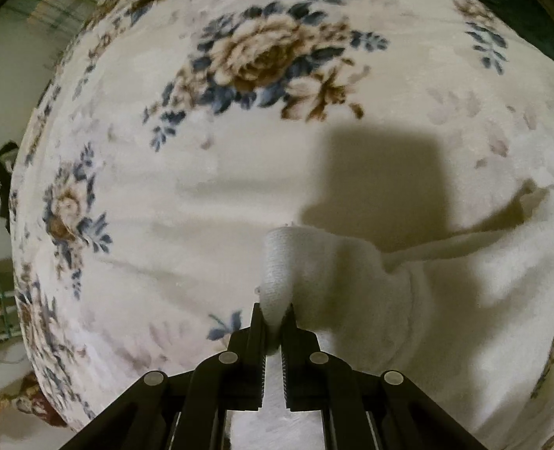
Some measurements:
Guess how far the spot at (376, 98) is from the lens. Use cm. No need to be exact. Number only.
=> 18
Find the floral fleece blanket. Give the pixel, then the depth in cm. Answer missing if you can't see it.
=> (235, 170), 22 centimetres
